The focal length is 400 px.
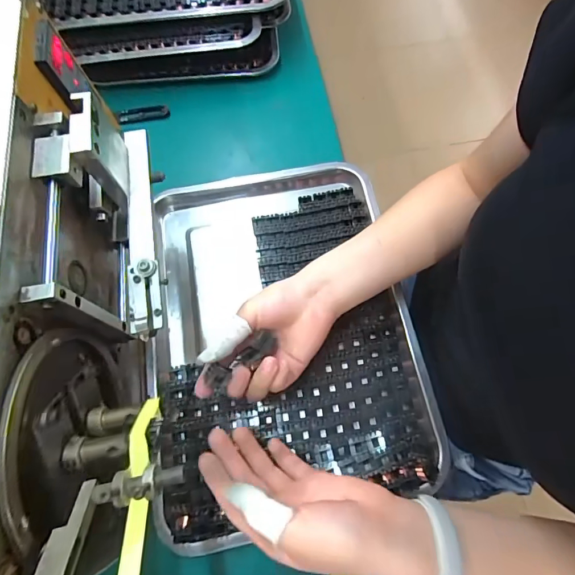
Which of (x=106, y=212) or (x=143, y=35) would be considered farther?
(x=143, y=35)

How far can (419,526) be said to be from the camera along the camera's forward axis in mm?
297

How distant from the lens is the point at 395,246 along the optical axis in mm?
388

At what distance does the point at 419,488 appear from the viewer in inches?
15.85

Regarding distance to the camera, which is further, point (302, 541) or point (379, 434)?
point (379, 434)

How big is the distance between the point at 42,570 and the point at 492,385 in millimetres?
302

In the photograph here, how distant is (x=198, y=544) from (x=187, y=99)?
54.3 cm

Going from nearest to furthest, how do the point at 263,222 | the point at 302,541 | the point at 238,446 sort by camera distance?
1. the point at 302,541
2. the point at 238,446
3. the point at 263,222

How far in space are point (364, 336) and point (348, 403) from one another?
0.075m

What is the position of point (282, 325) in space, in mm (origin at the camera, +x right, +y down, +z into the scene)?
(-3, 33, 370)

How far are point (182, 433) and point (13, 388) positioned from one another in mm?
211

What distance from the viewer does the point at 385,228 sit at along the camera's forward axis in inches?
15.48

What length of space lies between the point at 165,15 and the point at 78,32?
4.65 inches

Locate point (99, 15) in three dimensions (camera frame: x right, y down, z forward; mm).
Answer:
(-249, -364, 526)

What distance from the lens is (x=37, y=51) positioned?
0.321m

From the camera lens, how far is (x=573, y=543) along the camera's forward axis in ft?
1.018

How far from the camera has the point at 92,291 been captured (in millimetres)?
369

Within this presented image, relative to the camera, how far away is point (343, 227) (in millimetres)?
490

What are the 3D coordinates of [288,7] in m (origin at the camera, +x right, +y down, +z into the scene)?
(0.003, -0.405, 0.548)

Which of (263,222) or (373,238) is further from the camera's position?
(263,222)

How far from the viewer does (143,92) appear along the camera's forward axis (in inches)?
22.68

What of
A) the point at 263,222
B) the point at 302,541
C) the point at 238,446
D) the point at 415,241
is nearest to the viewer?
the point at 302,541

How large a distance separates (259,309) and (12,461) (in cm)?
19.0
